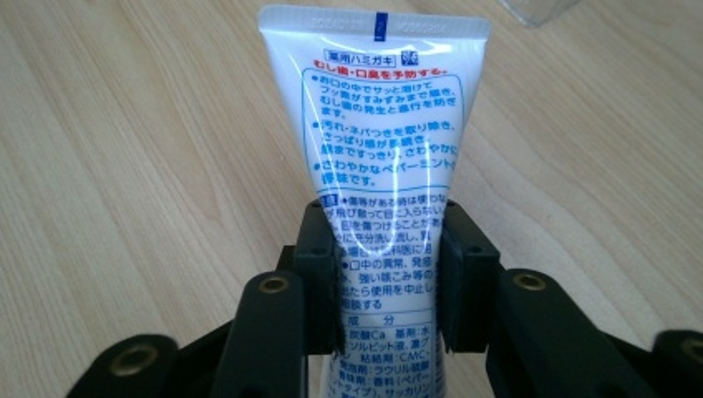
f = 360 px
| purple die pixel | purple die not visible |
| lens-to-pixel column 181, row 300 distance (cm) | 14.9 |
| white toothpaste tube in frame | true |
